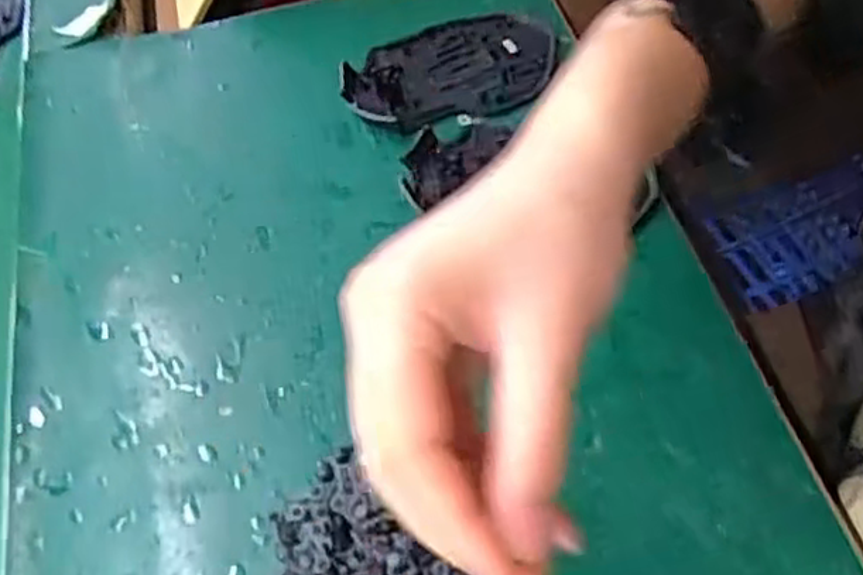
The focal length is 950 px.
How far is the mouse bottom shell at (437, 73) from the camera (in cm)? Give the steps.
Endpoints: (341, 92), (559, 53)
True span ≈ 11.9 cm
Apparent span = √((559 - 341)² + (92 - 53)²) = 221 px
Depth = focal length × true span / apparent span = 950 × 11.9 / 221 = 51.2 cm
